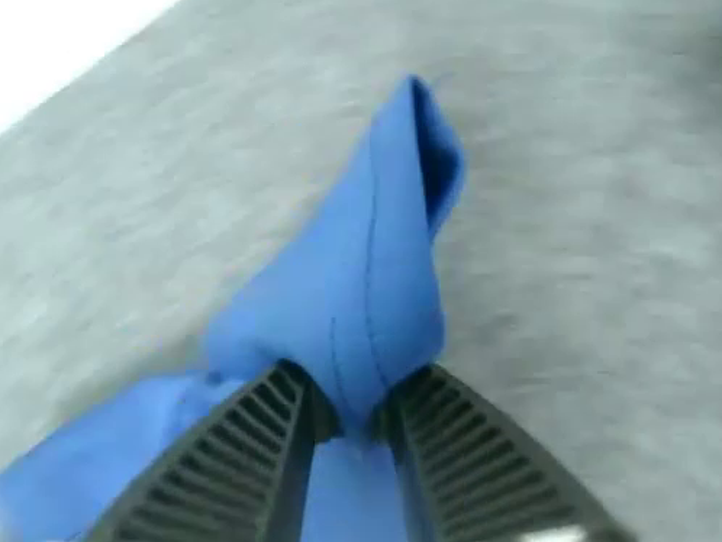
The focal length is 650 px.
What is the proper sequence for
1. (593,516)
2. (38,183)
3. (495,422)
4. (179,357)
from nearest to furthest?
1. (593,516)
2. (495,422)
3. (179,357)
4. (38,183)

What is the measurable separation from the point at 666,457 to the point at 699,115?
0.173 meters

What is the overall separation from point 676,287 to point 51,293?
337mm

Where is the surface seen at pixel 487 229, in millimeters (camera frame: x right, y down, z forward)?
(67, -22, 340)

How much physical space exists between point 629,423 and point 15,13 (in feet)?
1.278

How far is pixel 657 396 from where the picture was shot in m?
0.303

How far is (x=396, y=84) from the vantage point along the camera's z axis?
0.371 m

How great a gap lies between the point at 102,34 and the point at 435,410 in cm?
38.6

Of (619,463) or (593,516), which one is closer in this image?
(593,516)

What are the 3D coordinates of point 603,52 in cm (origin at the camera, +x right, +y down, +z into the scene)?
(13.4, -12.0, 35.1)

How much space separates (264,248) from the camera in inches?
14.33

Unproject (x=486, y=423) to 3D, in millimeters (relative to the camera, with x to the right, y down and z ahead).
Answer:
(20, 24, 104)

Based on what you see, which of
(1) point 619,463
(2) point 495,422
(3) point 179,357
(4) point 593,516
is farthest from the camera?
(3) point 179,357

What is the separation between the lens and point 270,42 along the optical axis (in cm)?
39.8

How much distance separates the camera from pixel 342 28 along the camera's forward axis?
1.278 ft

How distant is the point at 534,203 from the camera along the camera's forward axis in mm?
338

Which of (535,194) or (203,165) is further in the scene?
(203,165)

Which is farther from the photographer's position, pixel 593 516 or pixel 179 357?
pixel 179 357

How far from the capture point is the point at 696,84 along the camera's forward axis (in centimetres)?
33.5

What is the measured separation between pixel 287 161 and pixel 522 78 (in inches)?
5.52

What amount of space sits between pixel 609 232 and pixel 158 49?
293 mm

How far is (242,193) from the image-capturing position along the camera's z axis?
1.230ft

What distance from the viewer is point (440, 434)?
10.5cm
